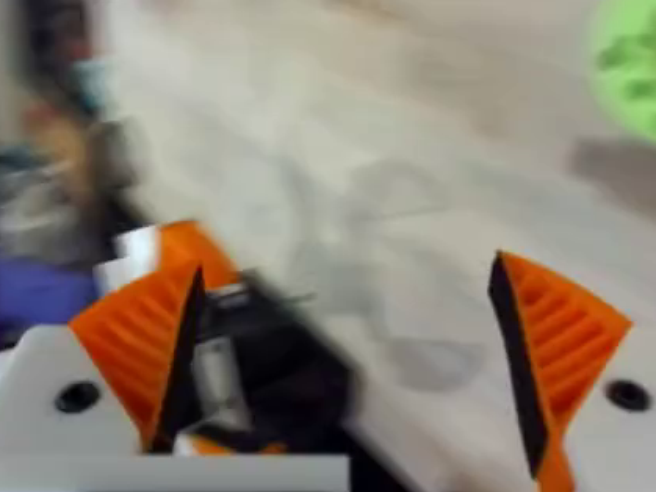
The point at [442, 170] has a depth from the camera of 37.6 cm.
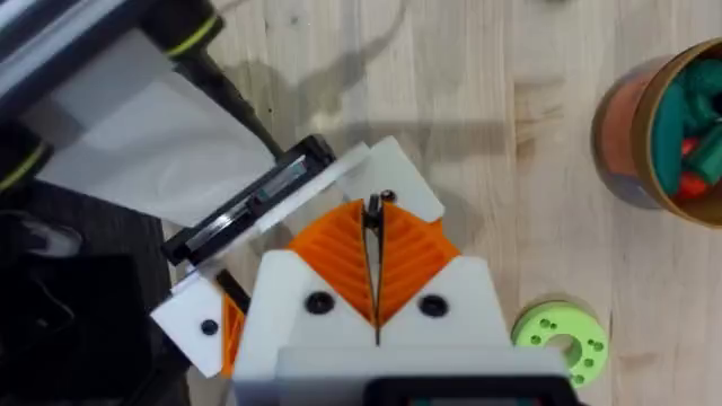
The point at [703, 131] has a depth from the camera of 31.7 cm.
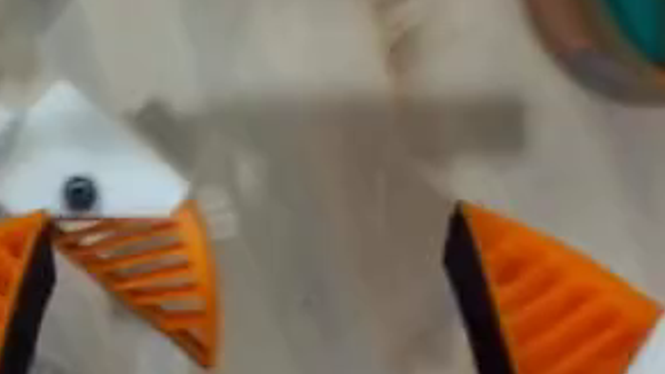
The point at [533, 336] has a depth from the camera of 13.2 cm.
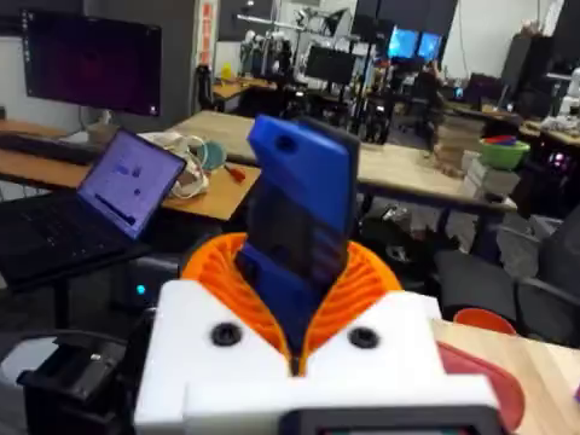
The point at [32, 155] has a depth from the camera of 157.6 cm.
